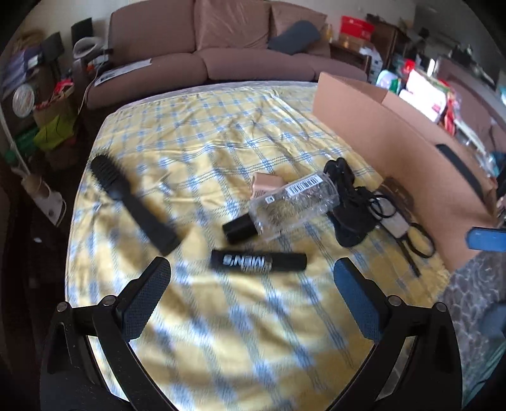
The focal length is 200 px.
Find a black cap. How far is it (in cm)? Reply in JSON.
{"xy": [240, 229], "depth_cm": 14.9}
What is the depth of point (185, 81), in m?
0.73
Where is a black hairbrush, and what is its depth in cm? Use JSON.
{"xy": [133, 202], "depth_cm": 16.7}
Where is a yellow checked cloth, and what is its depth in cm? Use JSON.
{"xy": [196, 152], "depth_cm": 22.6}
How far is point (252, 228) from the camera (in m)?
0.15
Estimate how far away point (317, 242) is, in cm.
16.3
